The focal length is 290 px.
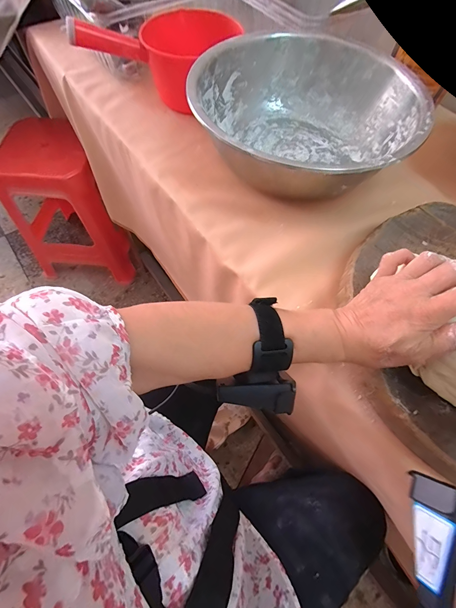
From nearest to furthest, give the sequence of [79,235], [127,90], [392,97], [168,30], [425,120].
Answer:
[425,120]
[392,97]
[168,30]
[127,90]
[79,235]

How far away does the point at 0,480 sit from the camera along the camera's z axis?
0.125 meters

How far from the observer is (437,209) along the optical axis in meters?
0.399

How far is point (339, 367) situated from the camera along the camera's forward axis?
332 mm

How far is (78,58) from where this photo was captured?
613mm

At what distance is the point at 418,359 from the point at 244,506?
13.02 inches

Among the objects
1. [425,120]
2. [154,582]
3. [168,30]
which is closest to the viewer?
[154,582]

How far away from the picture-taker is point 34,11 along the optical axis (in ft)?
2.179

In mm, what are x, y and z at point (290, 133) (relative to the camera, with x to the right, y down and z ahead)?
(116, -314, 530)

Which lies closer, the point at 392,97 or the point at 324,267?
the point at 324,267

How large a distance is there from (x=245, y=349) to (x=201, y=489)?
0.213m

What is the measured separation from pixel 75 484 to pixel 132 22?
70.3cm

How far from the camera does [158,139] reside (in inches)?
20.32

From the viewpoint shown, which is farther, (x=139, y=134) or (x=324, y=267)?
(x=139, y=134)

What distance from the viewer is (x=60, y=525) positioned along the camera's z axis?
0.433ft

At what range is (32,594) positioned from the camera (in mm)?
133

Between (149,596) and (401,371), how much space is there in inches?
11.36

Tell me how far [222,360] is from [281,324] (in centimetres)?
5.9

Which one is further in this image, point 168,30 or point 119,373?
point 168,30

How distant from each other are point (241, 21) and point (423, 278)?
0.744m

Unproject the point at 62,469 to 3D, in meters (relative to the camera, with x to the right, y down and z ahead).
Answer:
(-0.087, 0.087, 0.150)

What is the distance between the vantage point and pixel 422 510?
19.6 cm

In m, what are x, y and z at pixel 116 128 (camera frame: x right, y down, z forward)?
(-0.207, -0.325, 0.531)
